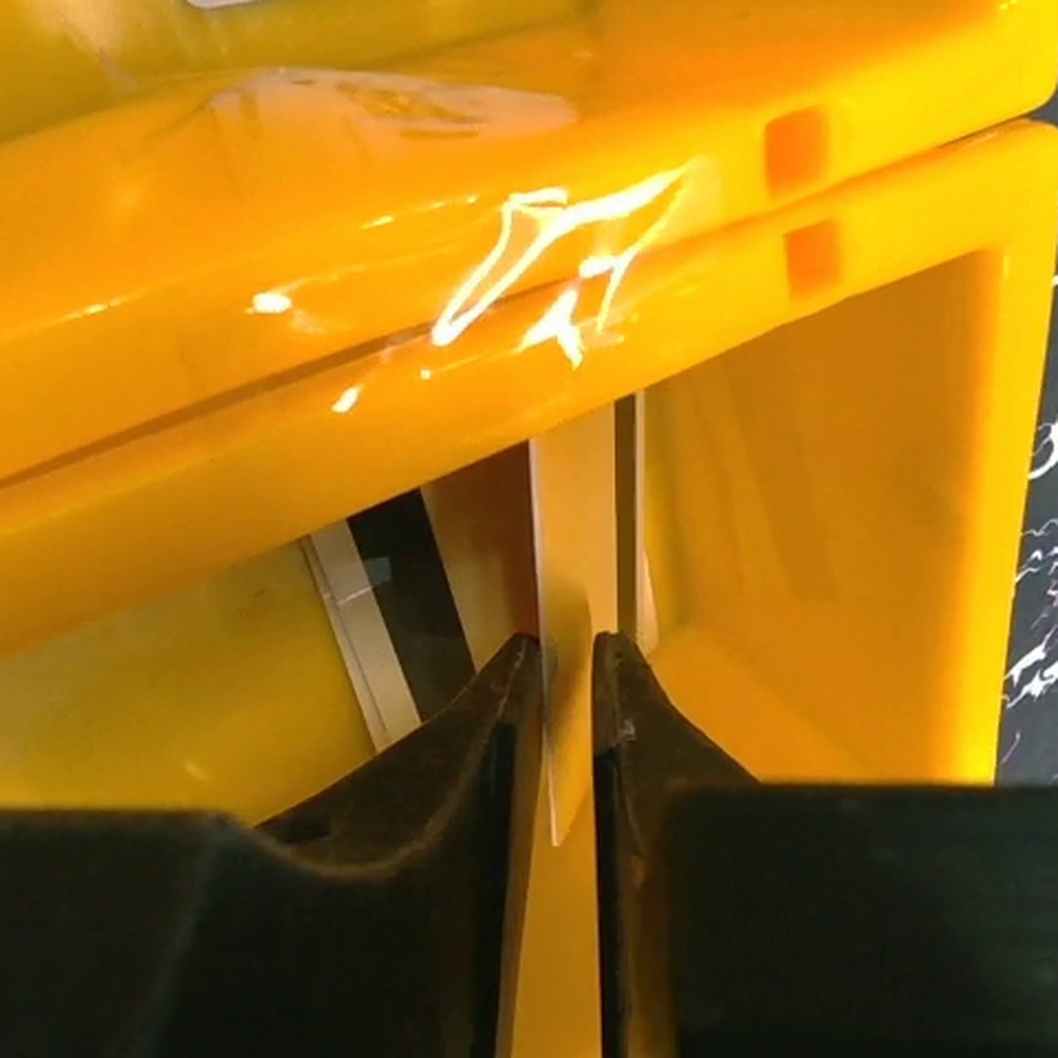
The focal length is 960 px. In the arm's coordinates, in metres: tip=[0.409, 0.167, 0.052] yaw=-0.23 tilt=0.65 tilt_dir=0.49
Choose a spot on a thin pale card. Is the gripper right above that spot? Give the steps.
Thin pale card: pixel (576, 519)
Spot straight below the gripper: (507, 597)
Error right in the image ≈ 0.004 m
Error up in the image ≈ 0.022 m
Image right, in the arm's axes = (cos(yaw), sin(yaw)) = (cos(-0.23), sin(-0.23)) = (0.974, -0.228)
Image up, in the arm's axes = (-sin(yaw), cos(yaw)) = (0.228, 0.974)
Move = error right × image right + error up × image up = 0.004 × (0.974, -0.228) + 0.022 × (0.228, 0.974) = (0.009, 0.021) m
Goal = tip + move = (0.409, 0.167) + (0.009, 0.021) = (0.418, 0.188) m
Length of the move = √(0.009² + 0.021²) = 0.023 m
Lined up (within 0.02 m)? 0.023 ≥ 0.02, so no
